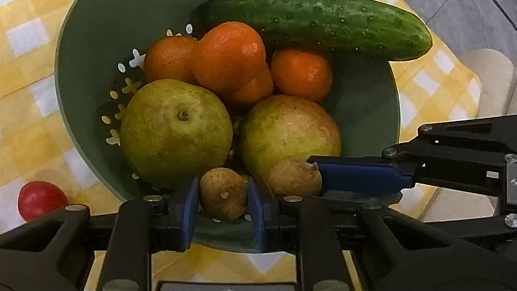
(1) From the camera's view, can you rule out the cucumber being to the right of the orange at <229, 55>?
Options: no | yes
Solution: no
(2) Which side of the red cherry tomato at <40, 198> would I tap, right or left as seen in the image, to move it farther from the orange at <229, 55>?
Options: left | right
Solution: right
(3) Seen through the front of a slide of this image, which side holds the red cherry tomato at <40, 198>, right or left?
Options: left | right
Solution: left
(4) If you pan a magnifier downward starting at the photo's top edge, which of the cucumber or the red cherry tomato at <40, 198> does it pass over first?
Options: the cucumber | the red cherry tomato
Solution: the cucumber
